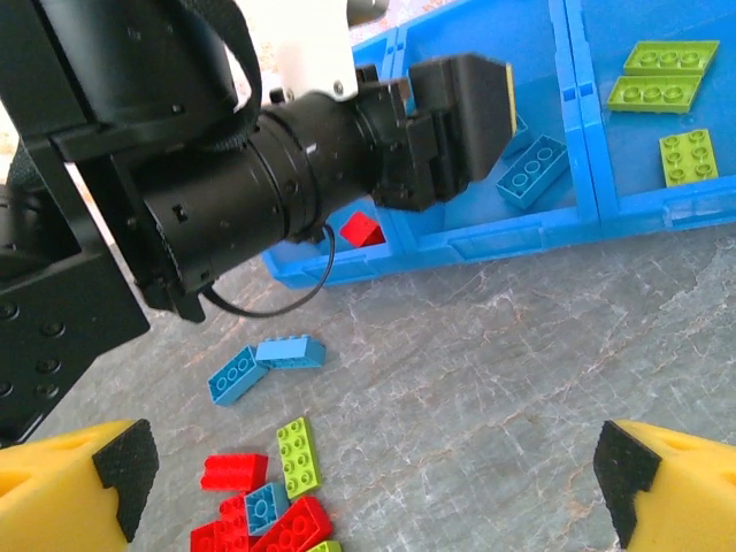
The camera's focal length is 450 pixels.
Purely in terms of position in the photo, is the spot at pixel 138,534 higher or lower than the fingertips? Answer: The spot at pixel 138,534 is lower in the photo.
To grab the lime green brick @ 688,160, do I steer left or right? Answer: right
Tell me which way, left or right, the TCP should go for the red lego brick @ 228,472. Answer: Left for the red lego brick @ 228,472.
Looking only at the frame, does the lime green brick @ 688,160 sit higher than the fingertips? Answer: Yes.
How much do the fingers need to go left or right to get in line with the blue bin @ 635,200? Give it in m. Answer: It's 0.179 m to the right.
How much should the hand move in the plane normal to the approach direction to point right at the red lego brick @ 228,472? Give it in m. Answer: It's 0.137 m to the left and 0.282 m down in the gripper's frame.
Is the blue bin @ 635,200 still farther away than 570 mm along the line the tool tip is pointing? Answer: no
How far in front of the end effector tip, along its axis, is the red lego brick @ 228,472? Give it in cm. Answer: Estimated 22.9 cm.
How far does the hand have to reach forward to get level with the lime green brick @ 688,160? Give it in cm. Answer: The lime green brick @ 688,160 is 26.9 cm ahead.
